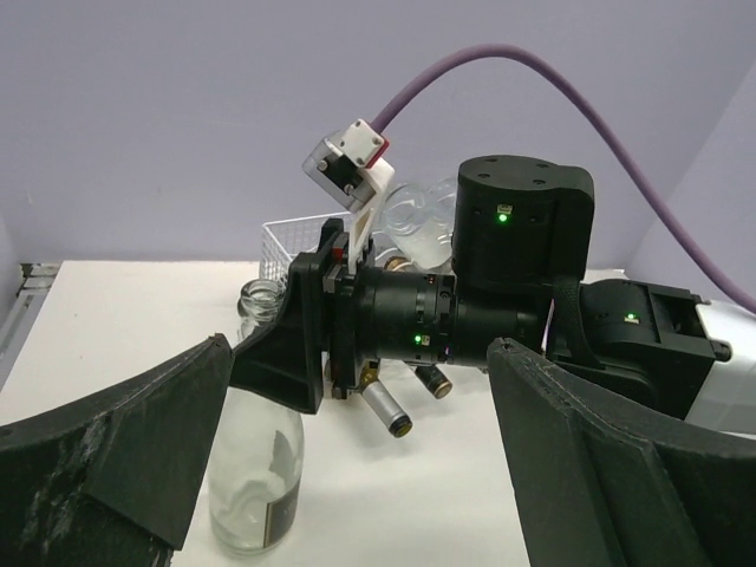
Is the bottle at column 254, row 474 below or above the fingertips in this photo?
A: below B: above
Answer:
A: below
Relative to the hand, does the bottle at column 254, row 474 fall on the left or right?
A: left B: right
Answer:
A: left
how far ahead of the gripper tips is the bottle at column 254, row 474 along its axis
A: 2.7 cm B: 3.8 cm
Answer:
B: 3.8 cm
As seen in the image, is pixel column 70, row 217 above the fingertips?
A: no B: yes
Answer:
B: yes
